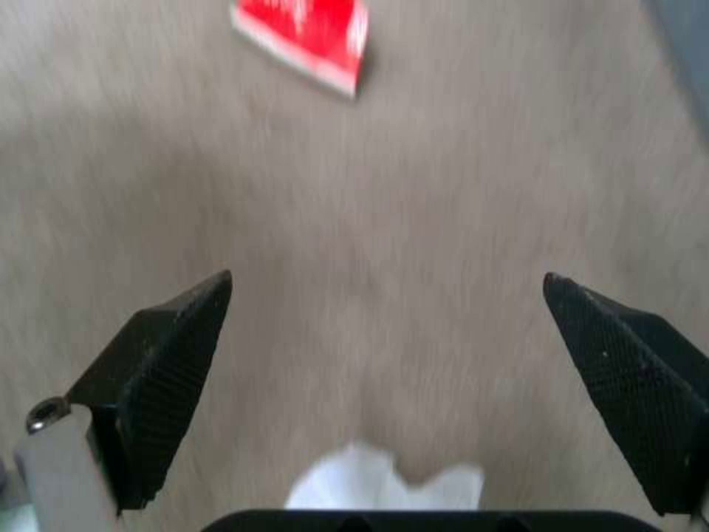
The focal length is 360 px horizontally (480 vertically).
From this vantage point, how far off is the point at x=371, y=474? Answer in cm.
23.9 cm
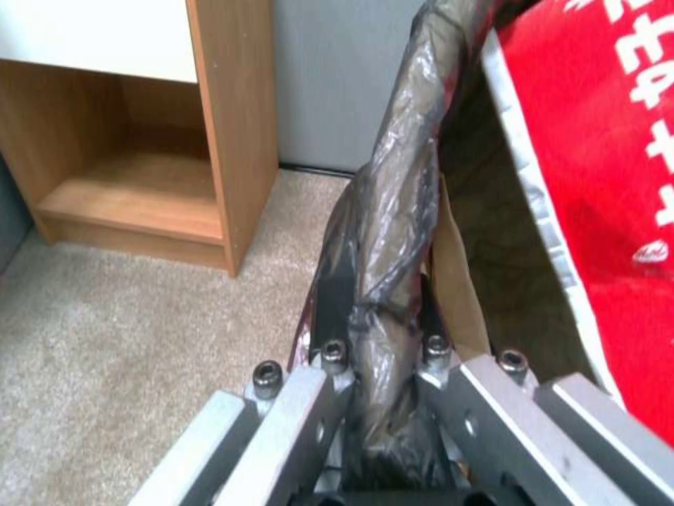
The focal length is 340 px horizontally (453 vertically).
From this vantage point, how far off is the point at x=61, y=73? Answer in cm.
66.0 cm
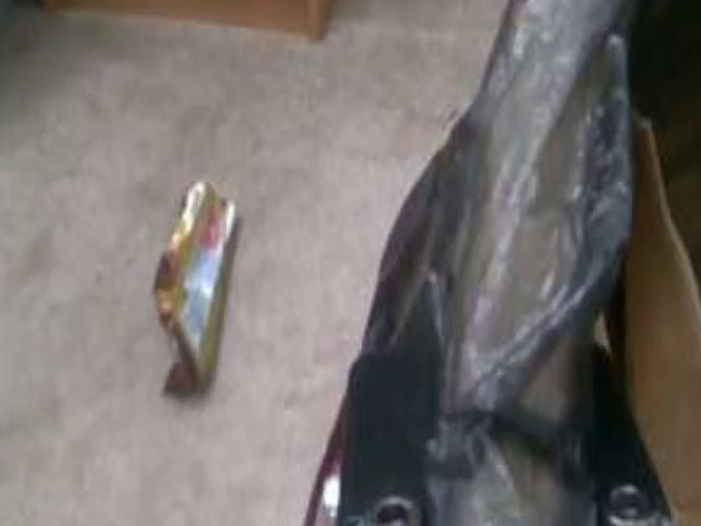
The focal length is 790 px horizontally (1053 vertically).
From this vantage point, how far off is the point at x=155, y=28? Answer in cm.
110.0 cm
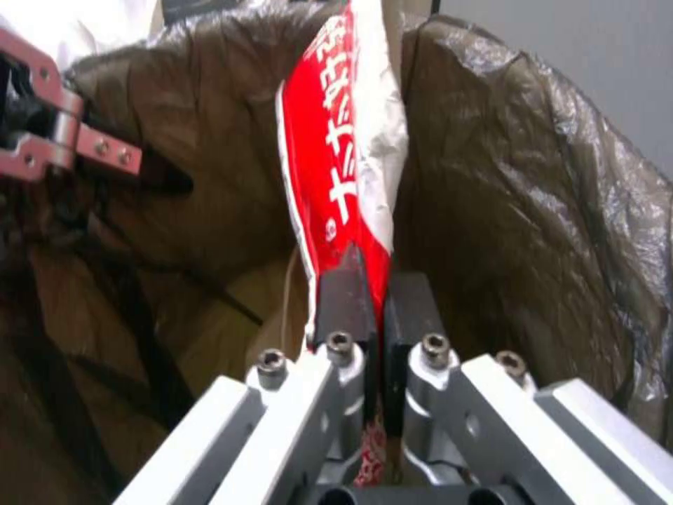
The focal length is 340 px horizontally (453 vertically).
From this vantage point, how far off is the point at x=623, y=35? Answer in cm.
50.6 cm
